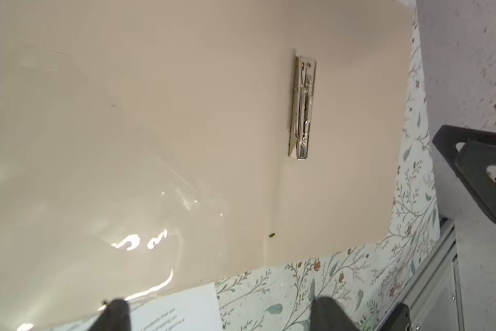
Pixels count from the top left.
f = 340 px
If a wiper moved rightward across the whole photo, which would it pass later, the metal clip or the tan card folder?
A: the metal clip B: the tan card folder
Answer: A: the metal clip
Asked which side of the tan card folder the metal clip is on, which answer would be a lie, left or right?
A: right B: left
Answer: B: left
Ranking the objects by how close they appear to the image's bottom edge, closest first, does the metal clip rank above the tan card folder?
A: yes B: no
Answer: A: yes
